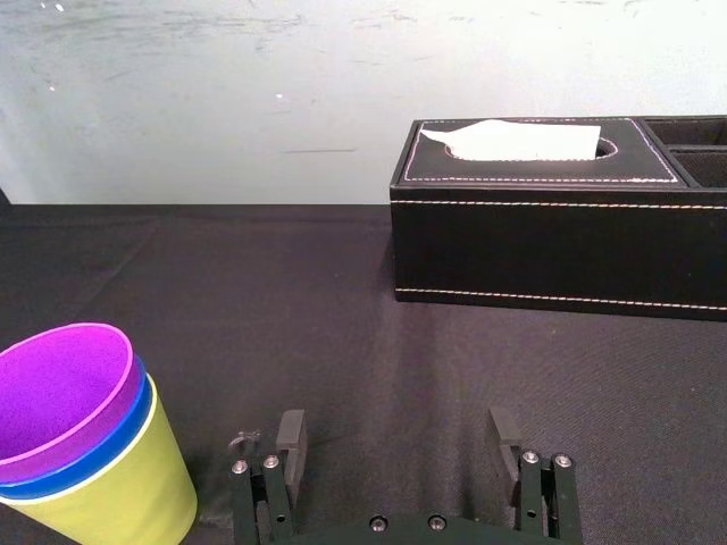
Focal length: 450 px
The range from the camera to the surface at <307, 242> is 17 inches.
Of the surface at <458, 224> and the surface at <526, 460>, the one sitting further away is the surface at <458, 224>.
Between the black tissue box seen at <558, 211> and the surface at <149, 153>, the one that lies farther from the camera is the surface at <149, 153>.
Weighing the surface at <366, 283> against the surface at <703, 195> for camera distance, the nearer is the surface at <703, 195>.
